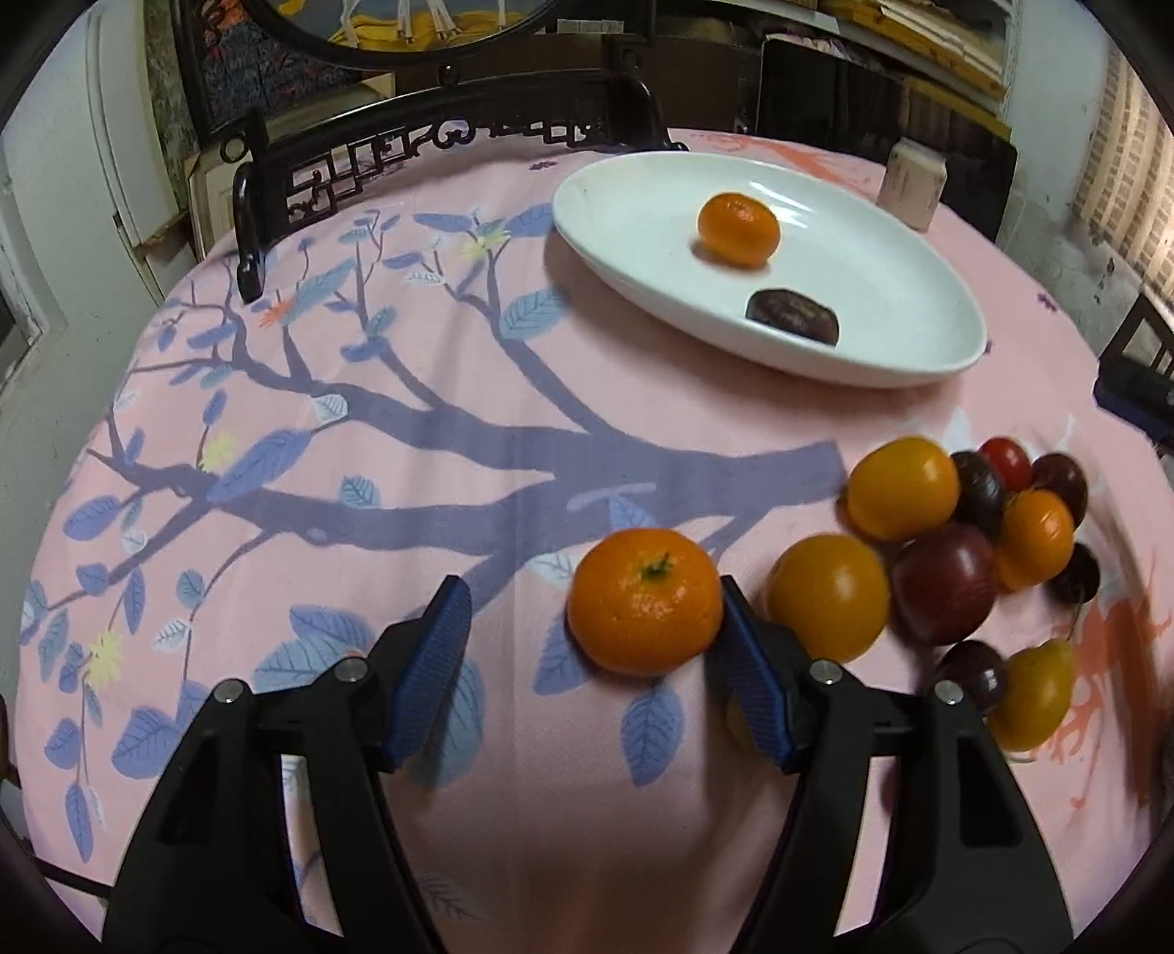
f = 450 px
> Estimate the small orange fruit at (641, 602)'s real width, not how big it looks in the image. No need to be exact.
37 mm
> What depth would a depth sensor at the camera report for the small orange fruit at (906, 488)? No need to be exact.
112 mm
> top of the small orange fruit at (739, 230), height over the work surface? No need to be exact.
39 mm
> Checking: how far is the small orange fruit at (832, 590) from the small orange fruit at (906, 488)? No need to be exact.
48 mm
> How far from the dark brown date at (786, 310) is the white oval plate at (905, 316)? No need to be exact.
124 mm
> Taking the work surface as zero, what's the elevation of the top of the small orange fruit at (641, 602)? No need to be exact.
26 mm
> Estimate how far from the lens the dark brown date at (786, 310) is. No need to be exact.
157 mm
